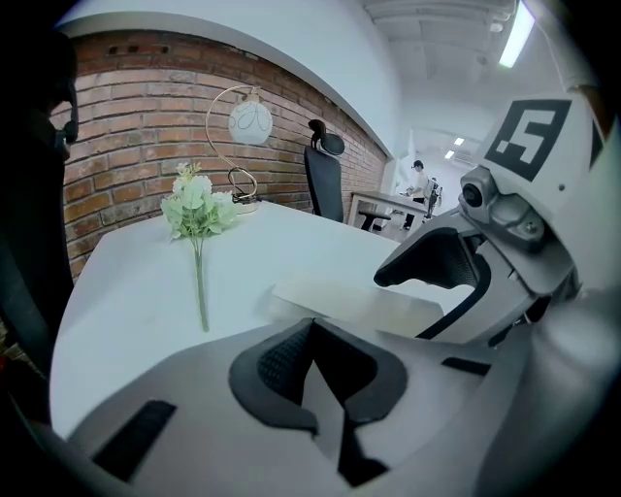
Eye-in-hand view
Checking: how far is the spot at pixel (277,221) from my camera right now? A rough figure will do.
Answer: 38 centimeters
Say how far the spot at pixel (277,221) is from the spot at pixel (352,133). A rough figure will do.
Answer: 139 centimeters
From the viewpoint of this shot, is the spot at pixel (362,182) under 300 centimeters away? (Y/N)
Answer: Y
